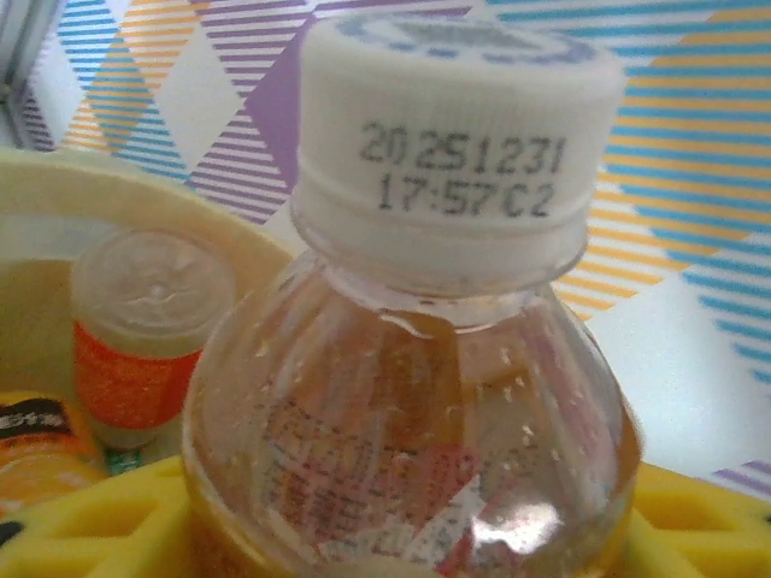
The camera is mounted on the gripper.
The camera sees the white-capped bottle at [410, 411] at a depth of 2.4 inches.
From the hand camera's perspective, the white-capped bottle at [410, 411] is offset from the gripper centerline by 1.3 inches up.
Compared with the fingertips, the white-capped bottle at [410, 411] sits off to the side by 0.1 inches to the right.
